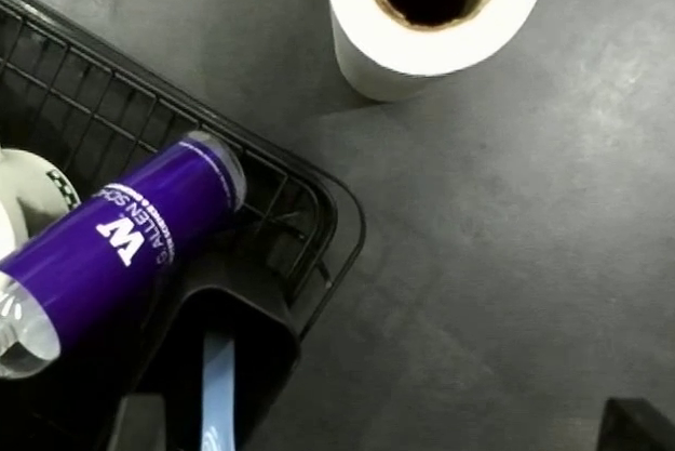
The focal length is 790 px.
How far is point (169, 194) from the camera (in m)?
0.365
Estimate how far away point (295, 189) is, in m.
0.436
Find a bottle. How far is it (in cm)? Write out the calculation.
Location: (55, 287)
Edge pixels: (13, 253), (70, 346)
Size in pixels = sqrt((70 - 13)^2 + (346 - 253)^2) = 109 px
Actual size: about 4.3 cm
Depth = focal length * actual size / size in pixels = 790 * 4.3 / 109 = 31.2 cm
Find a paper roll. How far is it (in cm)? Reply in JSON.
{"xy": [430, 5], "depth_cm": 27.2}
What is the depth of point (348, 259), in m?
0.474
